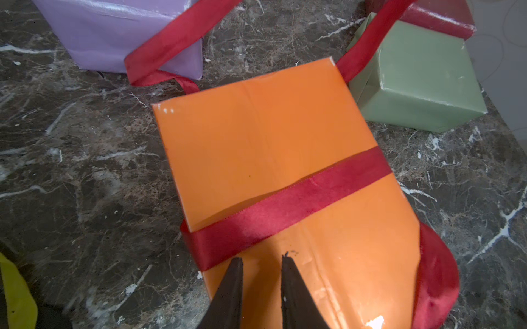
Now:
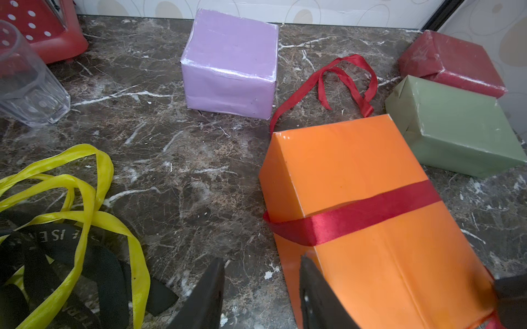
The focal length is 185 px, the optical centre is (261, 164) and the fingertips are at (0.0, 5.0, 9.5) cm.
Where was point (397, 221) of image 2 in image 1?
[329, 212]
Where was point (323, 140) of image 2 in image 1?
[229, 107]
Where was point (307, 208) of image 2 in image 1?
[193, 217]
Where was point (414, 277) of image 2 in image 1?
[344, 282]
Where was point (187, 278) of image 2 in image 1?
[94, 296]
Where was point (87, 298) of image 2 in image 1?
out of view
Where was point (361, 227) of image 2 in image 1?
[275, 232]
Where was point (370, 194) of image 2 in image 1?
[292, 180]
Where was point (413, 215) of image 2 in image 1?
[352, 199]
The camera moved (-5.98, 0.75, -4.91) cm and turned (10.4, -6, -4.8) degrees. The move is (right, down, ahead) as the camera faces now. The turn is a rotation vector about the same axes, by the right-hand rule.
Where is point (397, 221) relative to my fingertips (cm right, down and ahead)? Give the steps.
Same point in image 1: (329, 212)
Lens distortion: small
Without the rotation = (329, 212) rotated by (-10.4, 6, 4.8) degrees = (352, 261)
Disparity in x = 352 - 397 = -45 px
Pixels from centre = 352 - 261 = 91 px
Depth = (focal length × move right - pixels from centre × move ahead) / disparity = (185 × (-5.98) - 91 × (-4.91)) / (-45) = (-1106.3 - (-446.81)) / (-45) = -659.49 / (-45) = 14.7 cm
Right of the camera ≈ 10.9 cm
Down from the camera ≈ 4.3 cm
Offset = (right, down, depth) - fingertips = (10.9, 4.3, 14.7) - (0.0, 5.0, 9.5) = (10.9, -0.7, 5.2) cm
Between the fingers? no
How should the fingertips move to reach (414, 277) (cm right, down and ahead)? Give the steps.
Same point in image 1: (344, 282)
Lens distortion: small
Without the rotation = (344, 282) rotated by (-10.4, 6, 4.8) degrees = (370, 355)
Disparity in y = 355 - 277 = 78 px
Pixels from centre = 355 - 164 = 191 px
Depth = (focal length × move down - pixels from centre × move ahead) / disparity = (185 × 0.75 - 191 × (-4.91)) / 78 = (138.75 - (-937.81)) / 78 = 1076.56 / 78 = 13.8 cm
Right of the camera ≈ 11.5 cm
Down from the camera ≈ 7.9 cm
Offset = (right, down, depth) - fingertips = (11.5, 7.9, 13.8) - (0.0, 5.0, 9.5) = (11.5, 2.9, 4.3) cm
Between the fingers? no
